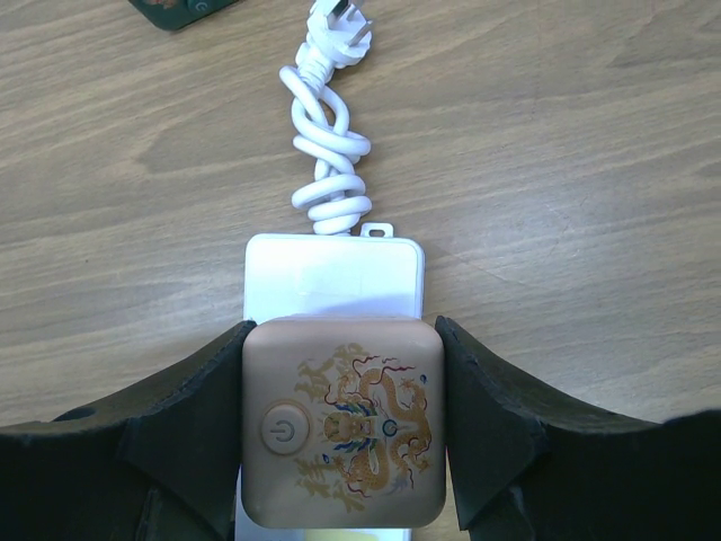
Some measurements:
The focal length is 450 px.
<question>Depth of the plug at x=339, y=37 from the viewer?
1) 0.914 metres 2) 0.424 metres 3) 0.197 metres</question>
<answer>3</answer>
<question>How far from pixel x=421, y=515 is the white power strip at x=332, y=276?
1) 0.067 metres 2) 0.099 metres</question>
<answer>2</answer>
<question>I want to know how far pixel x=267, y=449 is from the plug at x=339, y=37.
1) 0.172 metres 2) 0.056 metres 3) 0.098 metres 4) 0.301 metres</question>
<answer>1</answer>
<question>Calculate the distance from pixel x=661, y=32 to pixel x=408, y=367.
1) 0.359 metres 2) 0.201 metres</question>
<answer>2</answer>
